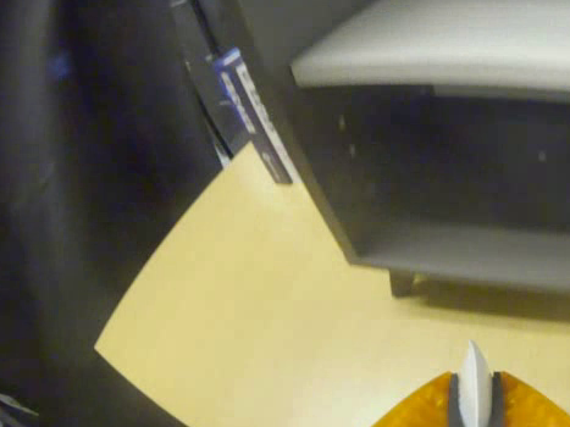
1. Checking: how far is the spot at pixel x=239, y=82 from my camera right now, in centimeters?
I'd estimate 51.1 cm.
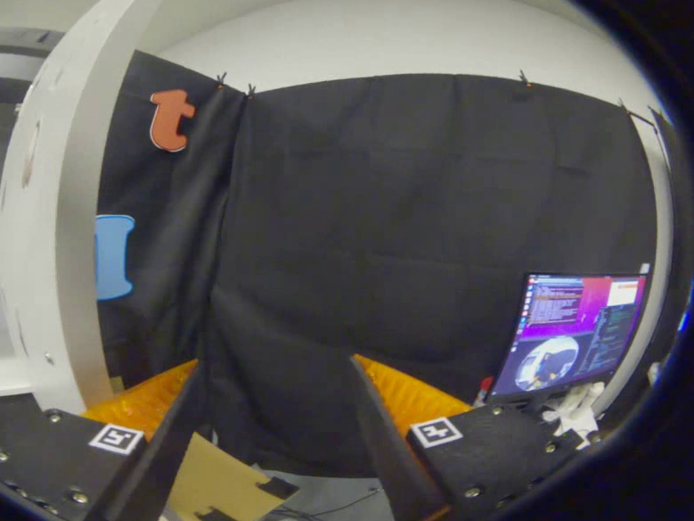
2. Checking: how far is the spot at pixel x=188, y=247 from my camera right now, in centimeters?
I'd estimate 113.8 cm.
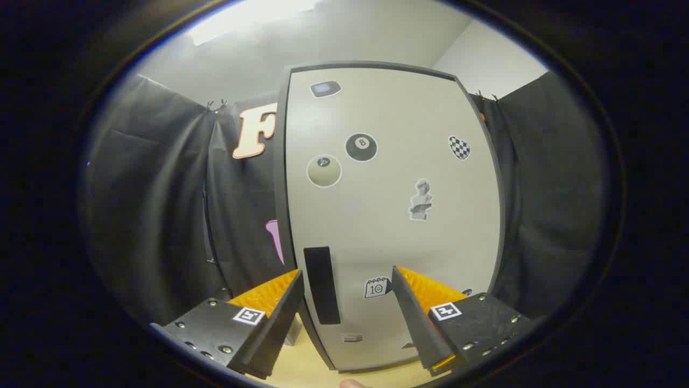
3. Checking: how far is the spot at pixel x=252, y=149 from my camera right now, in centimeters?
I'd estimate 68.6 cm.
